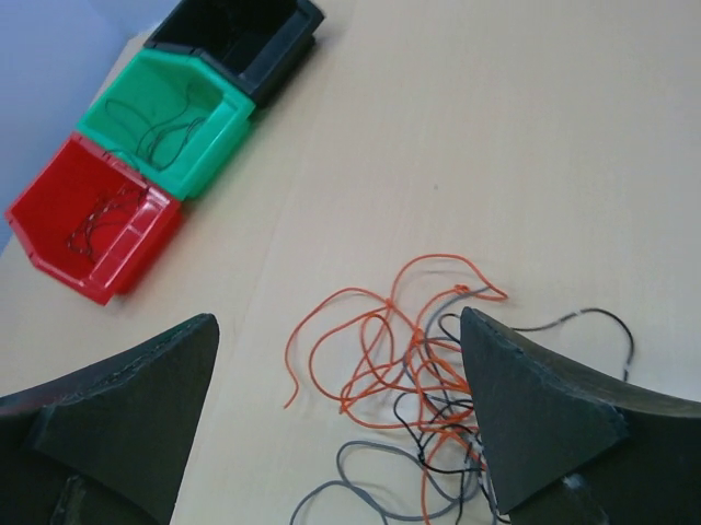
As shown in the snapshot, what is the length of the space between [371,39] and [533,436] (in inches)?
16.42

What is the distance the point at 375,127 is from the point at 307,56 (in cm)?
15.5

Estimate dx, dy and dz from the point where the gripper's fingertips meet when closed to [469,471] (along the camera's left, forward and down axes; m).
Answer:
(-0.066, 0.074, 0.088)

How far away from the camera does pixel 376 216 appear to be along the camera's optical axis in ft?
1.058

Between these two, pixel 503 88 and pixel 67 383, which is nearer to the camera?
pixel 67 383

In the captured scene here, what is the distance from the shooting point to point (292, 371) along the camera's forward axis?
297 mm

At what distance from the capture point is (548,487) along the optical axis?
0.082m

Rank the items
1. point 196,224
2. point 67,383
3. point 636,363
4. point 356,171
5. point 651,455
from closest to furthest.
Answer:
point 651,455 → point 67,383 → point 636,363 → point 356,171 → point 196,224

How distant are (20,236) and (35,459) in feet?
1.473

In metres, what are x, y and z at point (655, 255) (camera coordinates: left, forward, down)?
(-0.161, 0.227, -0.005)

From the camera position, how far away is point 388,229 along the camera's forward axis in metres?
0.313

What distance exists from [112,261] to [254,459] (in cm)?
23.1

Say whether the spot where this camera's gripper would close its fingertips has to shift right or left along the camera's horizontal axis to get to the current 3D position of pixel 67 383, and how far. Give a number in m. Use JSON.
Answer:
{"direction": "left", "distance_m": 0.052}

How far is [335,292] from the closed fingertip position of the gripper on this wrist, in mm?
161

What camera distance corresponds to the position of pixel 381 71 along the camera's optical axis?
392 millimetres

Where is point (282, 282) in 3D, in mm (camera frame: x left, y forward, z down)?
(55, 336, 14)

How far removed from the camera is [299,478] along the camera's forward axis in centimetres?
26.3

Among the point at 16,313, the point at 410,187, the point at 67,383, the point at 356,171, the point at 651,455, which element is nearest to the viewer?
the point at 651,455

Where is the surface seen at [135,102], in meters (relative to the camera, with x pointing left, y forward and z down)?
(0.254, 0.501, -0.191)

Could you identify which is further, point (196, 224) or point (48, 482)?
point (196, 224)

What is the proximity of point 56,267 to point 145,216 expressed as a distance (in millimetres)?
88

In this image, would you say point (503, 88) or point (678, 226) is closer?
point (678, 226)

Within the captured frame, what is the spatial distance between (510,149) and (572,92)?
5.7 centimetres

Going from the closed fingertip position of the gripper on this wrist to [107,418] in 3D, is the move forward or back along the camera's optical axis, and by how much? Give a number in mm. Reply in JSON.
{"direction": "back", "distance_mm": 67}

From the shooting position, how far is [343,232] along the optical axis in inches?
12.99

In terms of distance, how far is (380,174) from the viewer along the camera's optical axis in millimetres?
339

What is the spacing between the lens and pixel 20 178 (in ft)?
2.235
